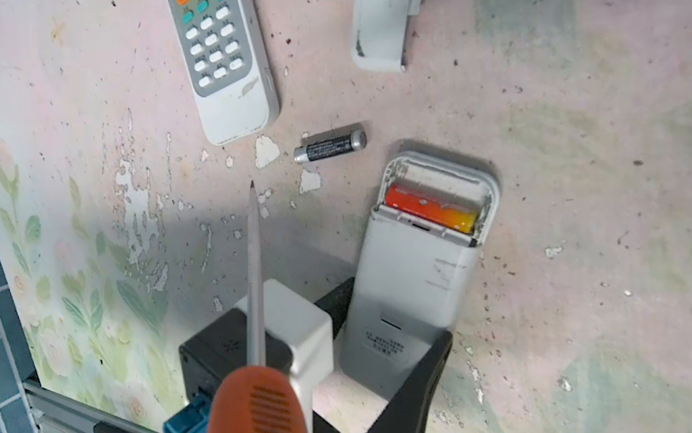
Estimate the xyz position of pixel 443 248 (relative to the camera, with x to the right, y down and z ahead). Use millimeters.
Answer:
(44, 16, 237)

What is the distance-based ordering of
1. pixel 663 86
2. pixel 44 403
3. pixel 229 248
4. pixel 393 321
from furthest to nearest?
pixel 44 403 > pixel 229 248 > pixel 393 321 > pixel 663 86

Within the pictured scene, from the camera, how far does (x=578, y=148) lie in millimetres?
218

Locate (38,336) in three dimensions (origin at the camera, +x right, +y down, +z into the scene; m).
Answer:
(-0.411, 0.151, 0.533)

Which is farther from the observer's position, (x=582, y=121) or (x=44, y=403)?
(x=44, y=403)

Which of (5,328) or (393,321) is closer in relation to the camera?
(393,321)

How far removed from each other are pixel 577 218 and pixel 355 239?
10.7 cm

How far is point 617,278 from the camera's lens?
0.22 m

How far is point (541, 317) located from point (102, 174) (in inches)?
13.65

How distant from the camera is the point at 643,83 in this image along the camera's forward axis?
0.20 metres

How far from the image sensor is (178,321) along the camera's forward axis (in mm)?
376

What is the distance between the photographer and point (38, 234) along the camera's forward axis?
1.522 ft

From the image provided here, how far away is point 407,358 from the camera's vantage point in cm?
25.9

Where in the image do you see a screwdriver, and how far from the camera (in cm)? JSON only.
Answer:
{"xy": [260, 428], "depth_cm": 8.3}

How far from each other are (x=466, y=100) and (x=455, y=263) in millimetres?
71

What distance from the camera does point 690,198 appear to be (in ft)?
0.68

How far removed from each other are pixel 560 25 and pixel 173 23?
22.3cm

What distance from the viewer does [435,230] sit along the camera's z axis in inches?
9.40

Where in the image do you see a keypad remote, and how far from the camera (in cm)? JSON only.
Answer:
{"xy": [211, 8], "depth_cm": 26.6}
